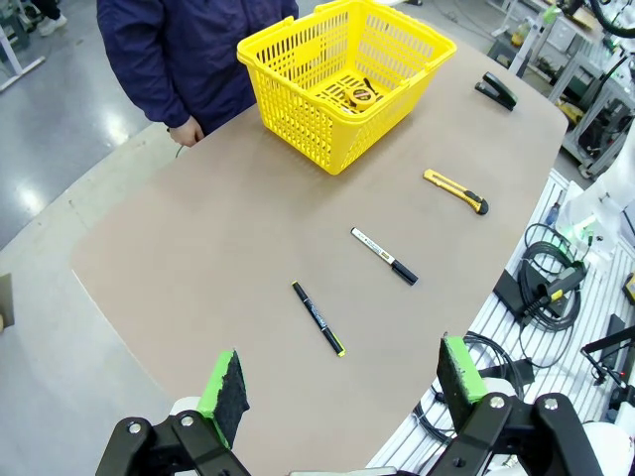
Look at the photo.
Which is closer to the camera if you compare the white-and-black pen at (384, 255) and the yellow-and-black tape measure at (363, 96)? white-and-black pen
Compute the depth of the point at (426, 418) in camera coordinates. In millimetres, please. 595
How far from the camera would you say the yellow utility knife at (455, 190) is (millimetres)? 658
